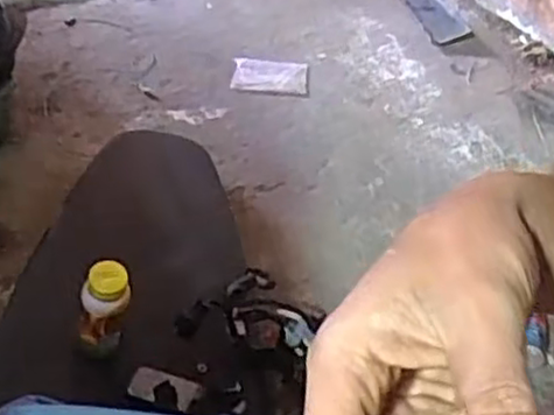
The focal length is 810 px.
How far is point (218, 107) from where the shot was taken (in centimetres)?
147.1

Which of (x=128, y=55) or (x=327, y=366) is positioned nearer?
(x=327, y=366)

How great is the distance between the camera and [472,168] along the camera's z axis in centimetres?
136.9

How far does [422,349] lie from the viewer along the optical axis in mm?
264

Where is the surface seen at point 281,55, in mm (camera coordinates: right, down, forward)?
(10, -300, 1590)

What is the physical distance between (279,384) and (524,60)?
92.8 centimetres

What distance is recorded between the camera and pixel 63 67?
154.1cm

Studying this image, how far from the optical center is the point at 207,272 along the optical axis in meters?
1.123

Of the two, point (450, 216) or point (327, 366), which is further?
point (450, 216)

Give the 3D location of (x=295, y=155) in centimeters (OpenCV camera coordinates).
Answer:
(3.2, -8.9, 138.2)

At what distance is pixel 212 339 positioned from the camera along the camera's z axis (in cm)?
97.5

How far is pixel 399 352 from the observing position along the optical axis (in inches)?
10.36

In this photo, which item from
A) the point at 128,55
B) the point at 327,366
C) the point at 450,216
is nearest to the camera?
the point at 327,366

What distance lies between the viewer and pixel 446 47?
5.322ft

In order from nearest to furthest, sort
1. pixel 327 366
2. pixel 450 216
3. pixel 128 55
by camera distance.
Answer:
pixel 327 366, pixel 450 216, pixel 128 55

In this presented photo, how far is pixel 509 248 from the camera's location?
275 millimetres

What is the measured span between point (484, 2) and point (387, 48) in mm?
290

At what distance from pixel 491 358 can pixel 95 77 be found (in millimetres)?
1382

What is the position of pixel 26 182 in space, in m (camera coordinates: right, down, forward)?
(-0.399, -0.041, 1.304)

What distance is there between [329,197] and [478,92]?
42.1cm

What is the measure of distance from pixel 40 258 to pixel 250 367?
0.290 metres

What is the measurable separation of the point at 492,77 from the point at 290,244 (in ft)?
2.013
